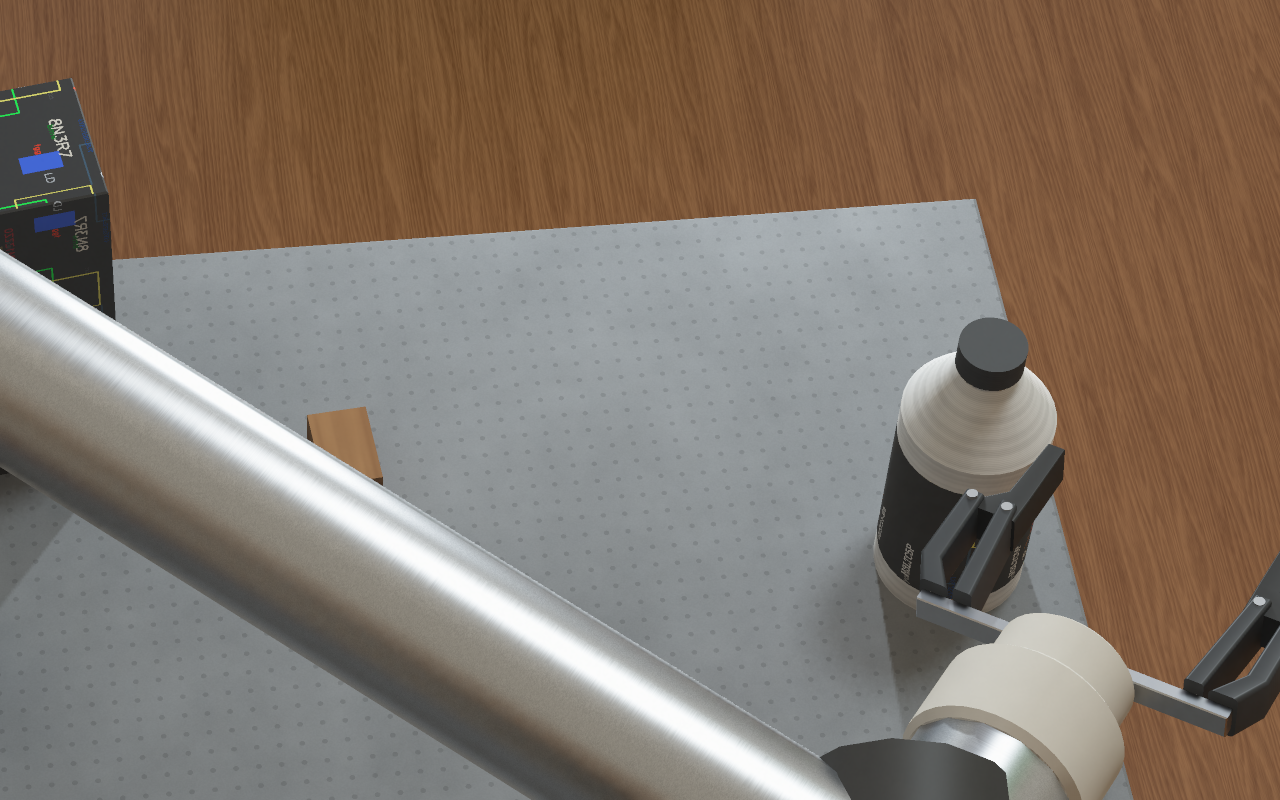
Depth-wise, the surface at <712, 753> or the bottle at <959, 448>: which comes first?
[A] the bottle at <959, 448> [B] the surface at <712, 753>
B
From the camera's point of view, which is nearer: the surface at <425, 417> or the surface at <617, 749>?
[A] the surface at <617, 749> [B] the surface at <425, 417>
A
What distance is the surface at <1087, 64> from the camera at?
[A] 5.5 m [B] 3.3 m
B
closer one? the surface at <547, 787> / the surface at <998, 443>
[A] the surface at <547, 787> [B] the surface at <998, 443>
A
Give me the range from the camera to the surface at <997, 63>.
[A] 3.3 m [B] 6.6 m [C] 13.3 m
A
I'm wondering how far the bottle at <959, 448> is from the surface at <617, 749>.
[A] 0.5 m [B] 0.4 m
B
